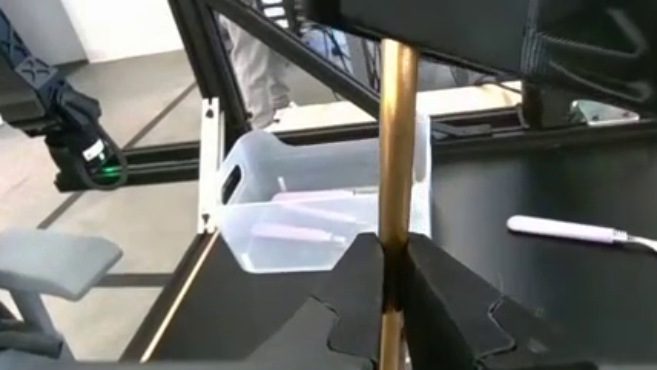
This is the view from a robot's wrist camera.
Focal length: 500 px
depth from camera for the point at (149, 57)
about 4.68 meters
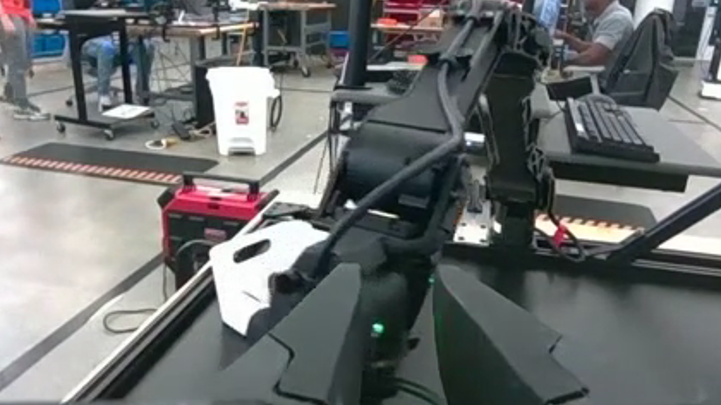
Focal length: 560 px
depth from camera for the point at (431, 356)
about 0.58 meters
